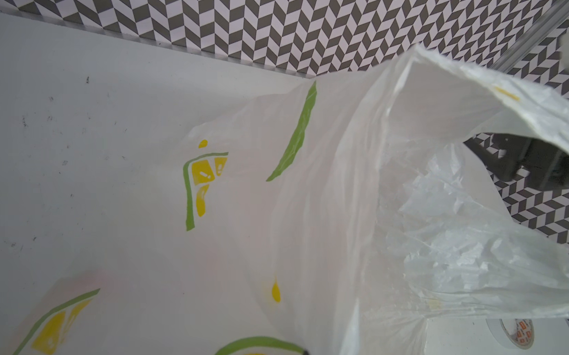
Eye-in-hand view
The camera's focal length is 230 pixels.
Let me know whether the surface at (86, 64) is farther from the camera than 20 centimeters. Return a boolean.
True

Straight-line distance, the surface at (564, 88) to the surface at (213, 338)?
86.5 centimeters

Does the surface at (564, 88) sit beyond the 30 centimeters mark from the camera? Return a boolean.
True

Which one is farther, camera-wise: the surface at (213, 338) or the surface at (119, 121)?
The surface at (119, 121)

The surface at (354, 47) closer than 30 centimeters to the lens? Return a boolean.
False

Guess how far the surface at (190, 113) is from the lens.
41.4 centimeters

